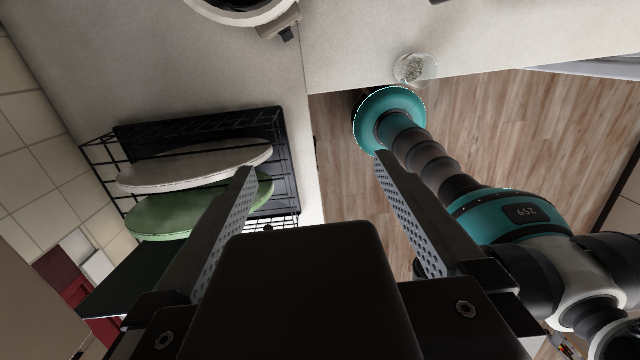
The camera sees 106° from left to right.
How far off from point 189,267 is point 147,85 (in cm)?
68.0

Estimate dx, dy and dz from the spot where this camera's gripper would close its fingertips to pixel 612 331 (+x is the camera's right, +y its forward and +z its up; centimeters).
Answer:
(34.5, 11.8, -18.5)

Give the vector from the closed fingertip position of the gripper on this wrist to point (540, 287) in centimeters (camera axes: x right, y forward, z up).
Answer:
(31.2, 17.4, -15.8)

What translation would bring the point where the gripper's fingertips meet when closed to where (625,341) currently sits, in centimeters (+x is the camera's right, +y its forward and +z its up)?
(33.5, 9.7, -18.3)

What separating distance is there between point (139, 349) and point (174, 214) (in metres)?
0.492

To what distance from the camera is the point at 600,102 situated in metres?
1.562

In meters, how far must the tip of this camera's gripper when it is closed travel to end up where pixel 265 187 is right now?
0.400

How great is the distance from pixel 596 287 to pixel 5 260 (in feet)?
2.267

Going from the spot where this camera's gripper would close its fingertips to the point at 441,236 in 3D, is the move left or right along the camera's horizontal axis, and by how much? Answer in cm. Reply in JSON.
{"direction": "right", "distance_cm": 4.7}

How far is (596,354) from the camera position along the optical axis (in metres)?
0.286

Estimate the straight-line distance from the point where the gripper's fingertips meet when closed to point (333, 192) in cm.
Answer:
165.1

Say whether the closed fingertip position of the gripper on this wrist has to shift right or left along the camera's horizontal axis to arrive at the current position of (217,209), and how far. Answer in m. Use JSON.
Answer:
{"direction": "left", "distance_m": 0.046}

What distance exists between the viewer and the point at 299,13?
0.446m

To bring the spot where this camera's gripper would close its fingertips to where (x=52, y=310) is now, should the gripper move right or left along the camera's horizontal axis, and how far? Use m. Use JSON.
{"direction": "left", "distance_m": 0.295}

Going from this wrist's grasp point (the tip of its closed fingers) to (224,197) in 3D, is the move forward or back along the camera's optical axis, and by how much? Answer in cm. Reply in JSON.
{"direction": "back", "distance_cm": 4.0}

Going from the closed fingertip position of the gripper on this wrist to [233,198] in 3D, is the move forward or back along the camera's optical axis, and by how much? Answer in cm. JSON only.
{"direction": "back", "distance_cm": 4.0}

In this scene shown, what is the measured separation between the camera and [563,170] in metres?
1.792

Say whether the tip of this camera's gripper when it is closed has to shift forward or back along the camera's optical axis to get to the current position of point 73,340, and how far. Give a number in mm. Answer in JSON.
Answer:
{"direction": "forward", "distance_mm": 123}

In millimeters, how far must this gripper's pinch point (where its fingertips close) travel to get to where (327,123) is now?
1441

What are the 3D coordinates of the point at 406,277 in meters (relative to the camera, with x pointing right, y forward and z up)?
(0.807, 2.284, -0.910)
